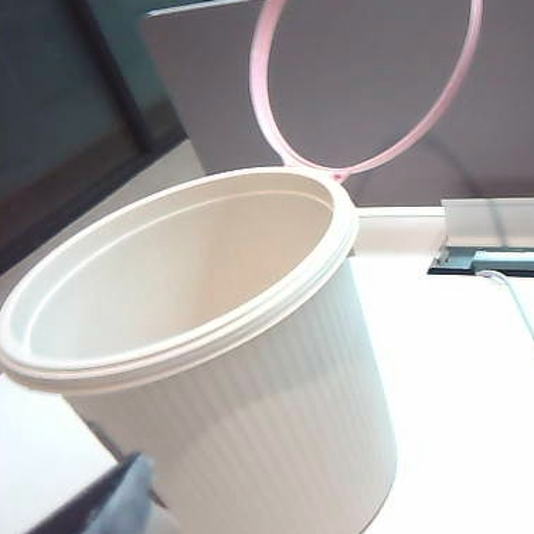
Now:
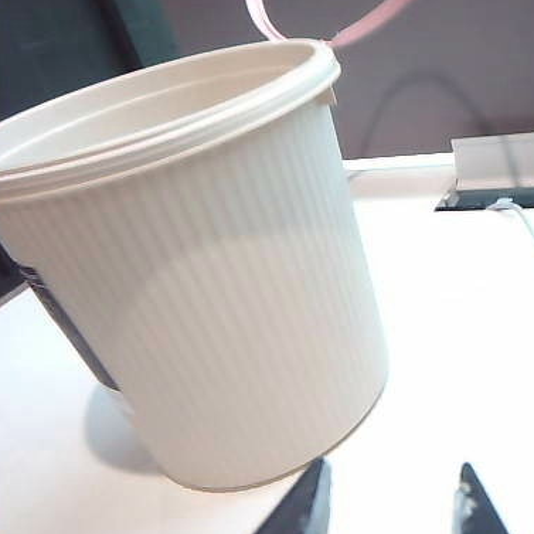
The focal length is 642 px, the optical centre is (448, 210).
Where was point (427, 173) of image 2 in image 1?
[417, 224]
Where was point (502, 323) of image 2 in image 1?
[497, 408]
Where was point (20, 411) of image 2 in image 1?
[53, 488]
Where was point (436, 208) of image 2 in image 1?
[429, 270]
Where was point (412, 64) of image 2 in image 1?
[405, 128]
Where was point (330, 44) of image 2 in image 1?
[343, 177]
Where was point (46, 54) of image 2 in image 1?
[13, 44]
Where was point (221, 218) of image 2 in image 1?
[263, 382]
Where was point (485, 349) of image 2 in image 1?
[483, 436]
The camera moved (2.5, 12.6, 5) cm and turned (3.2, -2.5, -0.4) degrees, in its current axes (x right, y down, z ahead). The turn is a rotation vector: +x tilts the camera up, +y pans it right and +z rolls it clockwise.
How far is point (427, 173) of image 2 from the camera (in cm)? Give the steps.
Same point in image 1: (417, 224)
Lens distortion: small
Corrected for the turn = (417, 224) rotated by (-3.2, 2.5, 0.4) degrees = (445, 260)
Disparity in y = 260 - 173 = 87 px
Pixels from centre = 260 - 210 = 50 px
Depth = (focal length * move down - pixels from centre * move ahead) / disparity = (642 * 12.6 - 50 * 5) / 87 = (8089.2 - 250) / 87 = 7839.2 / 87 = 90.1 cm
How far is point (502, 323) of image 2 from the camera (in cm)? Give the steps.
Same point in image 1: (497, 408)
Lens distortion: small
Corrected for the turn = (497, 408) rotated by (-3.2, 2.5, 0.4) degrees = (525, 449)
Disparity in y = 449 - 323 = 126 px
Pixels from centre = 449 - 210 = 239 px
Depth = (focal length * move down - pixels from centre * move ahead) / disparity = (642 * 12.6 - 239 * 5) / 126 = (8089.2 - 1195) / 126 = 6894.2 / 126 = 54.7 cm
